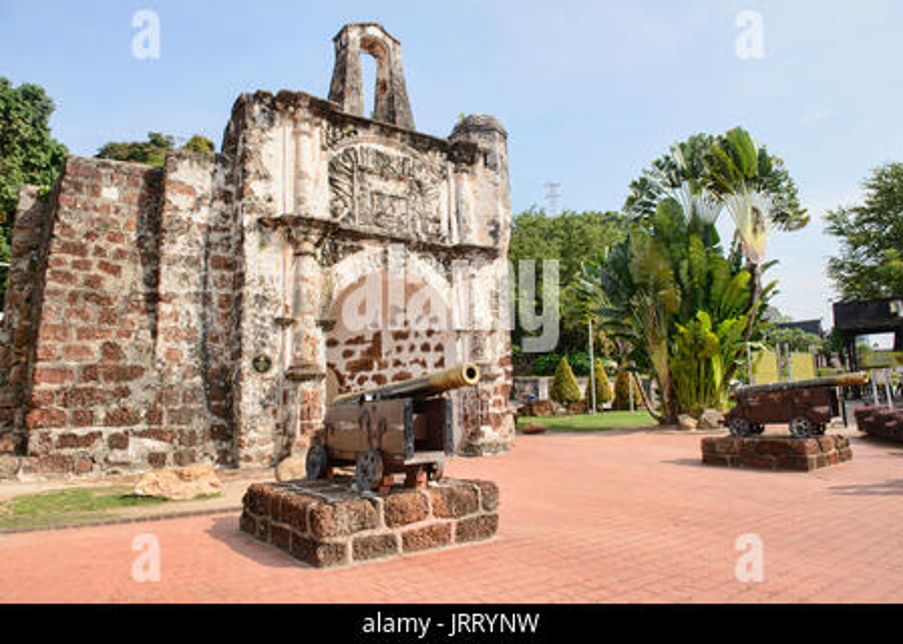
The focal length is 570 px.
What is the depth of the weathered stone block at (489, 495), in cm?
471.9
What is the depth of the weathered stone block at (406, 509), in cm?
427.3
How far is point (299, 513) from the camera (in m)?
4.242
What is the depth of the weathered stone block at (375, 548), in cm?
407.0
